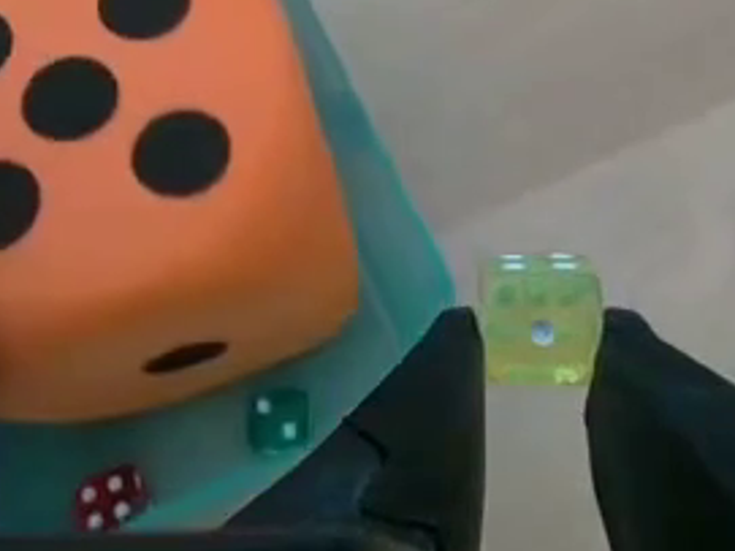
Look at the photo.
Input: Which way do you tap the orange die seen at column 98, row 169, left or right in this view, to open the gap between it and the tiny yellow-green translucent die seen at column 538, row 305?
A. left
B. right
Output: A
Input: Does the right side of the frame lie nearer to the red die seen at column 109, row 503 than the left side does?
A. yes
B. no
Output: B
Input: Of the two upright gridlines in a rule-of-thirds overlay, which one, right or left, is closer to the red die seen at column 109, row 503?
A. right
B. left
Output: B
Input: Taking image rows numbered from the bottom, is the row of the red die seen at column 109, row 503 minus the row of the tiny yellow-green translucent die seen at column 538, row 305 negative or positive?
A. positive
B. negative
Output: B
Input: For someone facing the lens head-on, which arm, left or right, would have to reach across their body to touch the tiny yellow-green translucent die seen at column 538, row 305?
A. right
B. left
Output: A
